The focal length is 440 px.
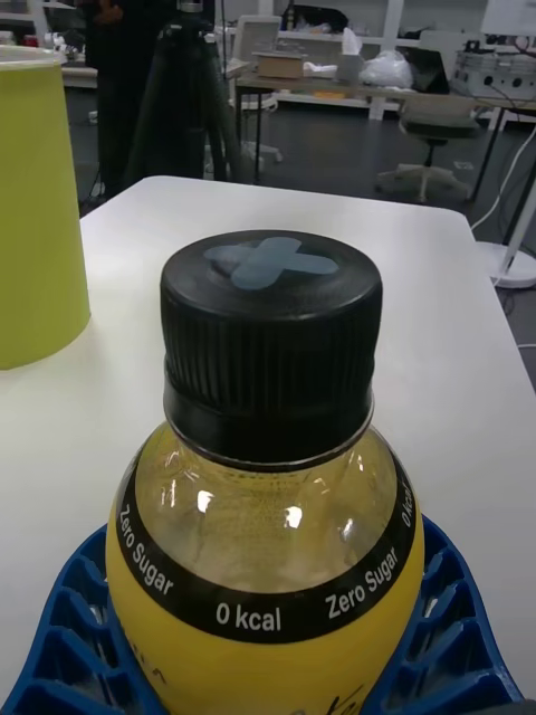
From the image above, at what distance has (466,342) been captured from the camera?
0.46 metres

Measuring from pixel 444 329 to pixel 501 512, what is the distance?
228 mm

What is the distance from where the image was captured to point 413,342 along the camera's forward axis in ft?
1.48

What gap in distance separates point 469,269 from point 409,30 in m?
4.92

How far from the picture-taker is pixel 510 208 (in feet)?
9.71

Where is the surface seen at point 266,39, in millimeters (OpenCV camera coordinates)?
(1, -2004, 2720)

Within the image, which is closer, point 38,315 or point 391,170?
point 38,315

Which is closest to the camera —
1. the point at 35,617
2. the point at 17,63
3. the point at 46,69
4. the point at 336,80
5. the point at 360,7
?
the point at 35,617

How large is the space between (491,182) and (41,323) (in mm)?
3948

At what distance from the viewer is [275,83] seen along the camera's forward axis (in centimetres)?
235.6

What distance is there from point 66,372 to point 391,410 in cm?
28.6

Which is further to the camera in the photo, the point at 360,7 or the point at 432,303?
the point at 360,7

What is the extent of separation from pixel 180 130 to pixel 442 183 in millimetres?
2835

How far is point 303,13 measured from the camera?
3.82 meters

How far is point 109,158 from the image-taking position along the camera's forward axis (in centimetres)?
152.6

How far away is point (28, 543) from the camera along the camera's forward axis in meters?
0.26

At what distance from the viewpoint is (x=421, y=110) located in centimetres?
279.8

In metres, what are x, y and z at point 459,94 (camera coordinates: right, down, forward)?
(1.025, -1.407, 2.303)

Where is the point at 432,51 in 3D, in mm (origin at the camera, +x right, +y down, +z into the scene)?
(892, -1650, 2328)

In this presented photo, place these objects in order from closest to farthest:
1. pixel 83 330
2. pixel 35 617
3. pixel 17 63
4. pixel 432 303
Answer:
1. pixel 35 617
2. pixel 17 63
3. pixel 83 330
4. pixel 432 303

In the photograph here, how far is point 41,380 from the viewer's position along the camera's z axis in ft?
1.25

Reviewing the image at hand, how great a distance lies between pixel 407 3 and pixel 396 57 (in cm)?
263.4

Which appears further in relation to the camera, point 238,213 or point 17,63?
point 238,213
